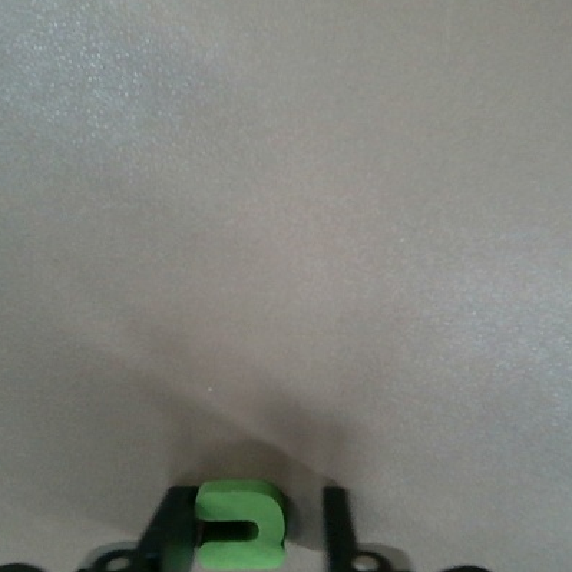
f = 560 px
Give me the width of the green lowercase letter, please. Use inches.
1.0
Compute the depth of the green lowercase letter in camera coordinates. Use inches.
6.0
